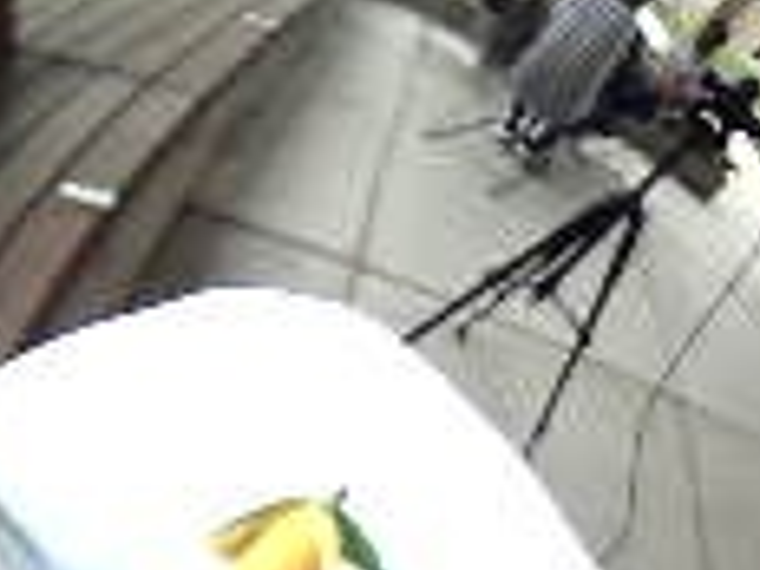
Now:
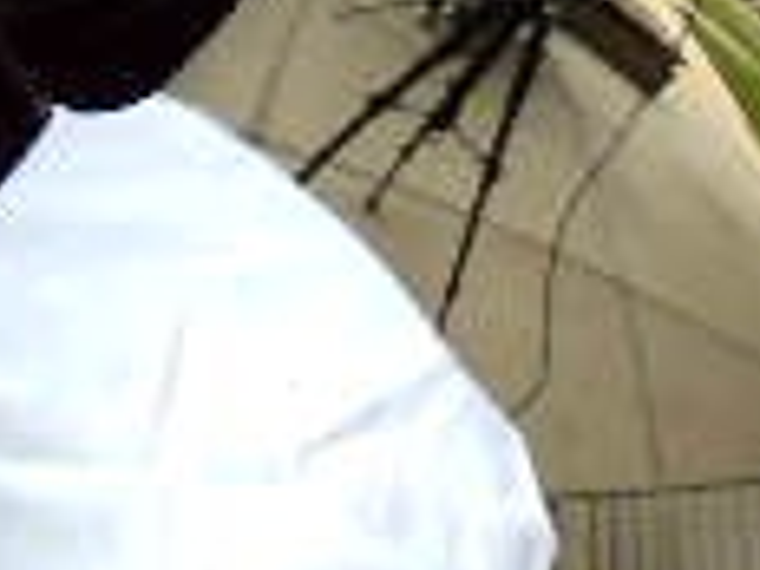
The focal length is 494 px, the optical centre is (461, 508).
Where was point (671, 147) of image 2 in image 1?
[725, 253]
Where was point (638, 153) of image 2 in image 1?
[696, 263]
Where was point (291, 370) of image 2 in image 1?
[478, 563]
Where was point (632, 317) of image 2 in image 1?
[687, 431]
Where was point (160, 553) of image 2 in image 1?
out of view
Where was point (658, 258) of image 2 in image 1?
[714, 371]
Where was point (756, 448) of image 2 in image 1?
out of view
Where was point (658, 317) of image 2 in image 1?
[714, 430]
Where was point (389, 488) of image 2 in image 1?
out of view
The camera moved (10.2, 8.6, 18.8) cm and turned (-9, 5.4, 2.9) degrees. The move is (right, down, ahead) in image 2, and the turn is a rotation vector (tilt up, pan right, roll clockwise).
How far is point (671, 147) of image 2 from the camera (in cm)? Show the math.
Same point in image 1: (725, 253)
Lens distortion: too large to triangulate
Estimated depth ≈ 304.6 cm
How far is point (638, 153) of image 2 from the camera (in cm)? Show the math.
Same point in image 1: (696, 263)
Lens distortion: too large to triangulate
Estimated depth ≈ 272.4 cm
